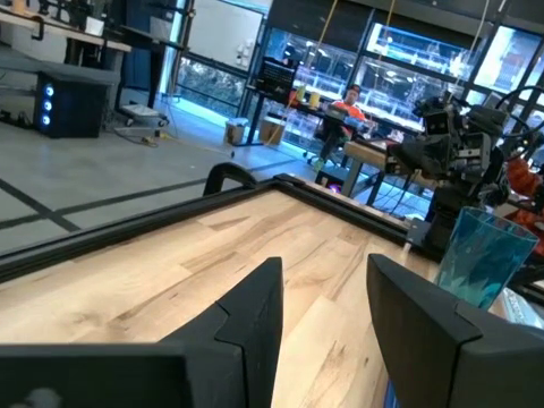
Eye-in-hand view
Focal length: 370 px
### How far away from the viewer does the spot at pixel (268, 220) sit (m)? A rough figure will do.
Roughly 0.6 metres.

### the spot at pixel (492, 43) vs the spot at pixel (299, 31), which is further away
The spot at pixel (299, 31).

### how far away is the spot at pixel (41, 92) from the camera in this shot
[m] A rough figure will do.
Roughly 3.0 metres.

